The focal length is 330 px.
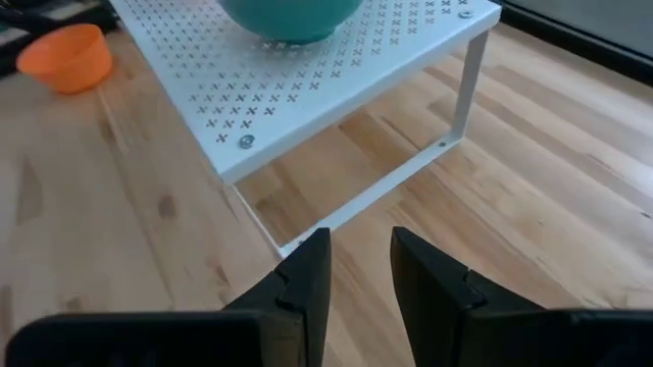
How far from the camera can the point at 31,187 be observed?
1.287 ft

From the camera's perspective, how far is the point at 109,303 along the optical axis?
29.5 centimetres

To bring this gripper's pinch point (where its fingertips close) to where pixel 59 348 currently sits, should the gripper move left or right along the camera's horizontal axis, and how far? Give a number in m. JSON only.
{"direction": "left", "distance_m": 0.040}

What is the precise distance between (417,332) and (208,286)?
255 millimetres

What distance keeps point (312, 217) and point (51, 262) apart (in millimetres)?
271

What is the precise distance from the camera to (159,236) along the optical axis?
1.074 feet

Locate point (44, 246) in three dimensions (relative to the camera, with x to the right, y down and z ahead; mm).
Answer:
(-305, 65, 340)

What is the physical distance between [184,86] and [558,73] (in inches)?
15.31

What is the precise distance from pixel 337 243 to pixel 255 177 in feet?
0.391

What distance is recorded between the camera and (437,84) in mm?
387

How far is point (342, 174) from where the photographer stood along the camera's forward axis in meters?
0.337

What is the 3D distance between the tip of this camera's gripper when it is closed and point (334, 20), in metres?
0.155

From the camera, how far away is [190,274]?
0.299 metres

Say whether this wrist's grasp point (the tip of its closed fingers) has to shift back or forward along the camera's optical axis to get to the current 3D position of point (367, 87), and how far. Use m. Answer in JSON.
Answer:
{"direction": "forward", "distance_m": 0.091}

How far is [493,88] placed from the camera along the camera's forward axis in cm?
37.0

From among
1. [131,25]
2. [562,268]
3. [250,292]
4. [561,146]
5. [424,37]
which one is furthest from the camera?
[561,146]

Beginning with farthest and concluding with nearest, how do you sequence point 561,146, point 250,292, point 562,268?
point 561,146 > point 562,268 > point 250,292

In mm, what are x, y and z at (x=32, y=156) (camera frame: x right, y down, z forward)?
(-397, -37, 425)

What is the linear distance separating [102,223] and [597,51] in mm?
575

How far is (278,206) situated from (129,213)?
166 millimetres

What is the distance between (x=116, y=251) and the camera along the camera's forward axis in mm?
324

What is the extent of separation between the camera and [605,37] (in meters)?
0.362

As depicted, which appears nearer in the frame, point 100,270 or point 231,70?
point 231,70

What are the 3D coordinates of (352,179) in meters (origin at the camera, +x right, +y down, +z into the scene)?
(0.019, -0.005, 0.331)

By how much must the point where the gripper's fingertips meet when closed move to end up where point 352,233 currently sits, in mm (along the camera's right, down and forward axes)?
(6, 26, 188)

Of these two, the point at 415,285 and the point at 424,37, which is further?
the point at 424,37

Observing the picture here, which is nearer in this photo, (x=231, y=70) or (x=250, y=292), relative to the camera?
(x=250, y=292)
